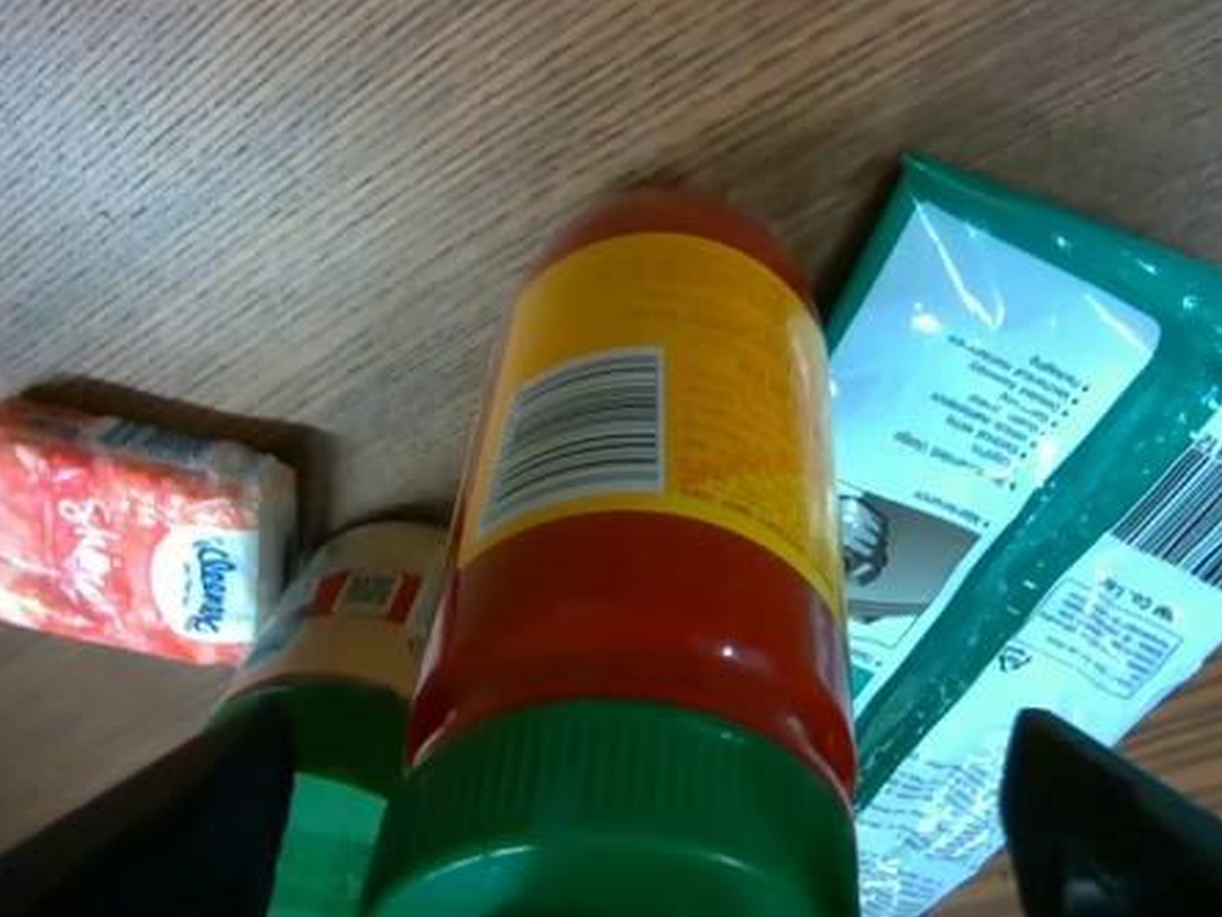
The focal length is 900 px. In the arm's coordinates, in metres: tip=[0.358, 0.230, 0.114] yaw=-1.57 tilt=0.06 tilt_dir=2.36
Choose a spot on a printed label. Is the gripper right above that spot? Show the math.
Printed label: pixel (659, 408)
Where the gripper would land: (674, 327)
Error right in the image ≈ 0.000 m
Error up in the image ≈ 0.029 m (measured parallel to the ground, though from here the point appears below the landing spot)
Image right, in the arm's axes = (cos(yaw), sin(yaw)) = (cos(-1.57), sin(-1.57)) = (0.001, -1.000)
Image up, in the arm's axes = (-sin(yaw), cos(yaw)) = (1.000, 0.001)
Move = error right * image right + error up * image up = 0.000 * (0.001, -1.000) + 0.029 * (1.000, 0.001) = (0.029, 0.000) m
New position = tip + move = (0.358, 0.230) + (0.029, 0.000) = (0.387, 0.230) m
Distance to move = sqrt(0.029^2 + 0.000^2) = 0.029 m
Lined up (within 0.02 m)? 0.029 >= 0.02, so no
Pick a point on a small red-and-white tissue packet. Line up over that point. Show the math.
Small red-and-white tissue packet: pixel (125, 519)
Where the gripper would land: (674, 327)
Error right in the image ≈ -0.128 m
Error up in the image ≈ -0.042 m
Image right, in the arm's axes = (cos(yaw), sin(yaw)) = (cos(-1.57), sin(-1.57)) = (0.001, -1.000)
Image up, in the arm's axes = (-sin(yaw), cos(yaw)) = (1.000, 0.001)
Move = error right * image right + error up * image up = -0.128 * (0.001, -1.000) + (-0.042) * (1.000, 0.001) = (-0.042, 0.128) m
New position = tip + move = (0.358, 0.230) + (-0.042, 0.128) = (0.316, 0.358) m
Distance to move = sqrt((-0.042)^2 + 0.128^2) = 0.135 m
Lined up already (within 0.02 m)? 0.135 >= 0.02, so no
